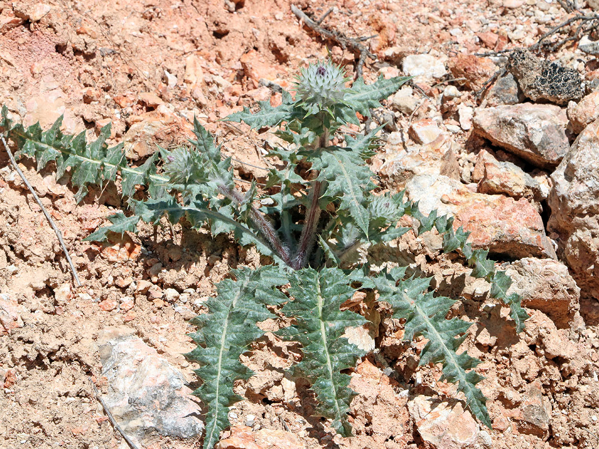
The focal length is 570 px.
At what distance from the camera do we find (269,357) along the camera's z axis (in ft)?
11.4

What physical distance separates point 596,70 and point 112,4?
4183 millimetres

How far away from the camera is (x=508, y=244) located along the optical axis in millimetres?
3978

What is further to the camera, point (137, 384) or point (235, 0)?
point (235, 0)

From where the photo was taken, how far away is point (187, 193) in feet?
12.1

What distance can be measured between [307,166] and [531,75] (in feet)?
6.60

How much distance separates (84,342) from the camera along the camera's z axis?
3403mm

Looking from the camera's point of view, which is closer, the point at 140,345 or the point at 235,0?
the point at 140,345

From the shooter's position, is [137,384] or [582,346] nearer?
[137,384]

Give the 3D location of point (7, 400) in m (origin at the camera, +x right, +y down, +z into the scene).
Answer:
(-1.62, 0.97, 3.12)

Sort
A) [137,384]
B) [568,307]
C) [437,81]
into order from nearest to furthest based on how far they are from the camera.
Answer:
[137,384] → [568,307] → [437,81]

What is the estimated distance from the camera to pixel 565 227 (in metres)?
4.07

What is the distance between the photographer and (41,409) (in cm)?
312

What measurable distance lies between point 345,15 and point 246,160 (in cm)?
215

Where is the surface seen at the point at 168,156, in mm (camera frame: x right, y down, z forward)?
(-854, -447, 3691)

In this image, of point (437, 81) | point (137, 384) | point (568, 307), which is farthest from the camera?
point (437, 81)

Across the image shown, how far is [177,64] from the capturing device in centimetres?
496

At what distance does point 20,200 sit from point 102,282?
81 centimetres

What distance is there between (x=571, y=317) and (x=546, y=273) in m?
0.38

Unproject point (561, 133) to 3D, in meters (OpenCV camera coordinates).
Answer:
(2.00, -0.70, 4.34)

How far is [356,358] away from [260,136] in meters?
2.15

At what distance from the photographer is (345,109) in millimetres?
3405

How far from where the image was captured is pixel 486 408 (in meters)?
3.28
